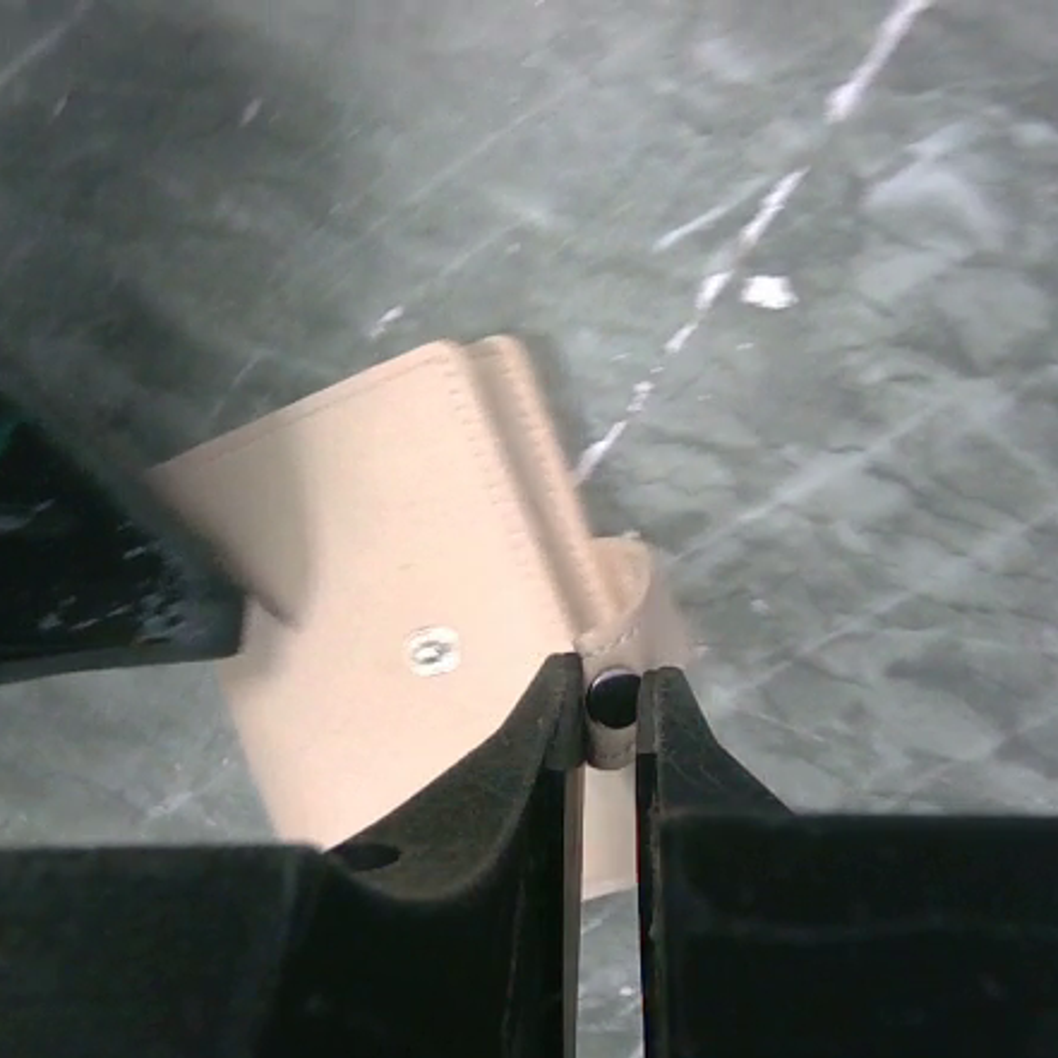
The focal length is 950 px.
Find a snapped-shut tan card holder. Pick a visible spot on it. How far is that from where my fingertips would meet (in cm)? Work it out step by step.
Where the fingertips would meet: at (638, 675), depth ~ 14.9 cm
Snapped-shut tan card holder: at (397, 521), depth ~ 18.0 cm
Forward = object depth - fingertip depth = 18.0 - 14.9 = 3.1 cm
Right of the fingertips ~ -4.7 cm
Down from the fingertips ~ -2.6 cm
Distance = sqrt(forward**2 + right**2 + down**2) = sqrt(3.1**2 + (-4.7)**2 + (-2.6)**2) = 6.2 cm
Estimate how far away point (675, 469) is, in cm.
18.4
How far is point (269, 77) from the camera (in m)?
0.179
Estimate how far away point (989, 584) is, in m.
0.184
